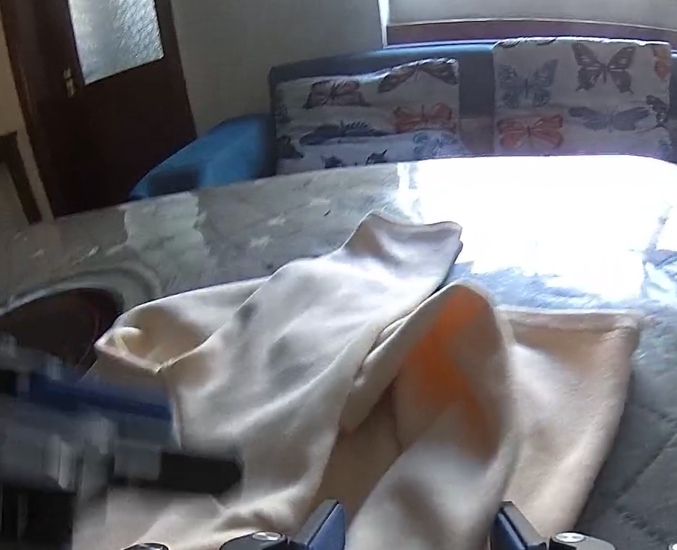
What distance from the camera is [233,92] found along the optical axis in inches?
79.13

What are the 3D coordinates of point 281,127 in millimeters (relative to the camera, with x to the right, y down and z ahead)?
(-201, -507, 1790)

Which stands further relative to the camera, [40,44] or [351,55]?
[40,44]

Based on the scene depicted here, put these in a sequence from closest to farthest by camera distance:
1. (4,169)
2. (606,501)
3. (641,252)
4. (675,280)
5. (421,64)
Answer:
(606,501)
(675,280)
(641,252)
(421,64)
(4,169)

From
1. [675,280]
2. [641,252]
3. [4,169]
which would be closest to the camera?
[675,280]

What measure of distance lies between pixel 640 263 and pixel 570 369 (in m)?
0.176

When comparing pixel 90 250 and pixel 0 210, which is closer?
pixel 90 250

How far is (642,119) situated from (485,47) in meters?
0.570

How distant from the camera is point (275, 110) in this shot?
6.019ft

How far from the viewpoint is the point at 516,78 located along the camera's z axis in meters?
1.627

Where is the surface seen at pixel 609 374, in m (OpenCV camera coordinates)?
(0.104, 0.035, 0.186)

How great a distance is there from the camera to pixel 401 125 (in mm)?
1695

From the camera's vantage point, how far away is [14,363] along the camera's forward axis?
148 millimetres

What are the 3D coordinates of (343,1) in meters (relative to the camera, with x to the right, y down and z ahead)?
(-0.017, -1.029, 1.834)

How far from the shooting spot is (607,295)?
29.0 centimetres

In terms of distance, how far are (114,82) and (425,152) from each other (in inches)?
61.15

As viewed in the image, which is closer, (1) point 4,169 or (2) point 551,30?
(2) point 551,30

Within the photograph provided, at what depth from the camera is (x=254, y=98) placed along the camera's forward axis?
2005mm

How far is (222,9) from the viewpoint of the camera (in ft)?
6.188

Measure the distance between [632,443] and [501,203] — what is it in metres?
0.285

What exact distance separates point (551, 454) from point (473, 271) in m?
0.191

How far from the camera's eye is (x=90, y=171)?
2.443 meters

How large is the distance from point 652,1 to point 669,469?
8.850 ft
